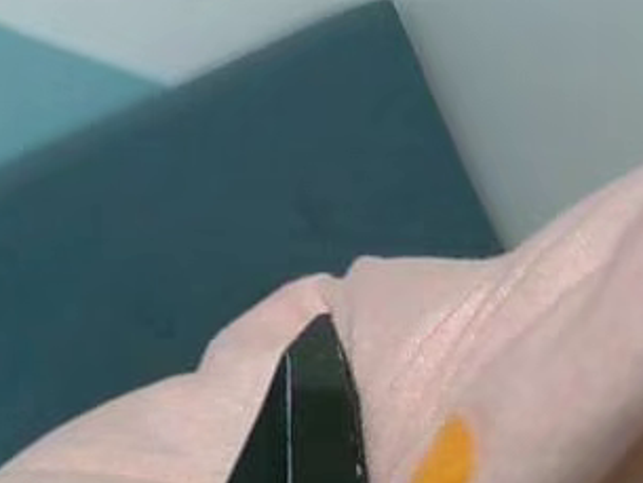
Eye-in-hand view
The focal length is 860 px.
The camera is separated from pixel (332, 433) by 9 cm.
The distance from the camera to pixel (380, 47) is 102 cm.
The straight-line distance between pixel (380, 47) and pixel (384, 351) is 95 cm.
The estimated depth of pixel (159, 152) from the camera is 86 cm.
